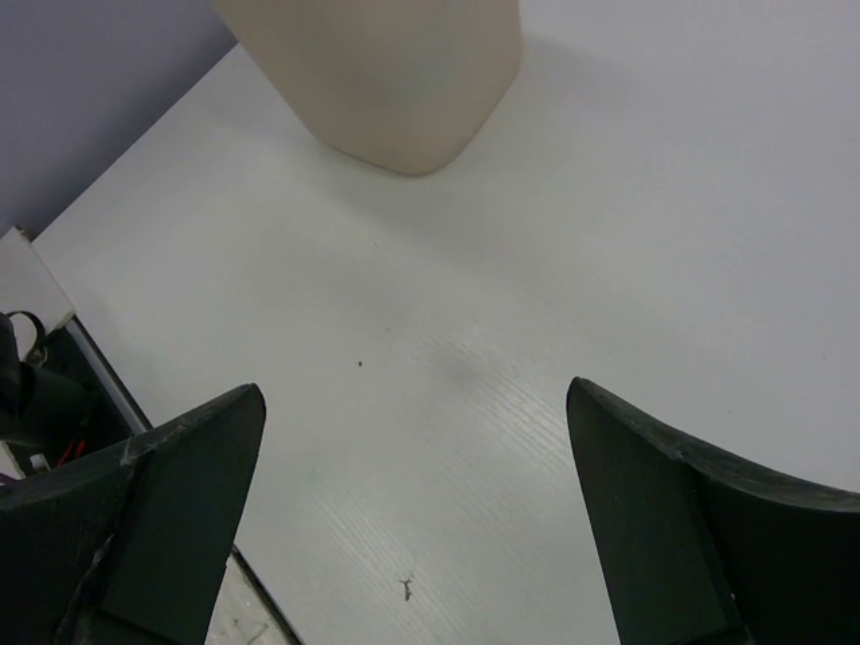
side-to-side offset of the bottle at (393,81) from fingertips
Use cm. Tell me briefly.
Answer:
Probably 2.0 centimeters to the left.
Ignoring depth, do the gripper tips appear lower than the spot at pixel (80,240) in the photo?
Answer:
Yes.
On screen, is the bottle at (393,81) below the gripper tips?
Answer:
No.
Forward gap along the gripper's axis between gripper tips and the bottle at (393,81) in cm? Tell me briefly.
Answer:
About 27.3 centimeters.
